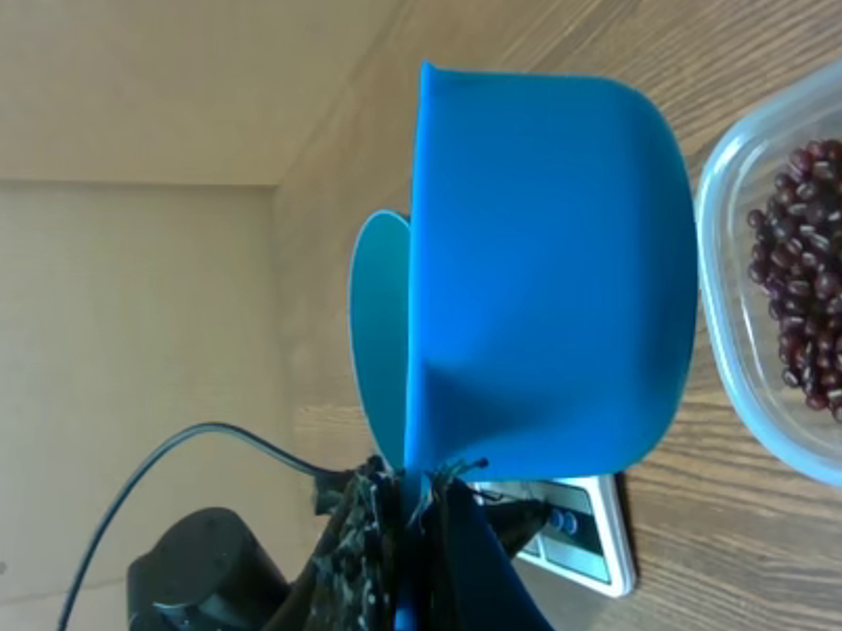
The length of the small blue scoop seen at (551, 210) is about 6.2 cm.
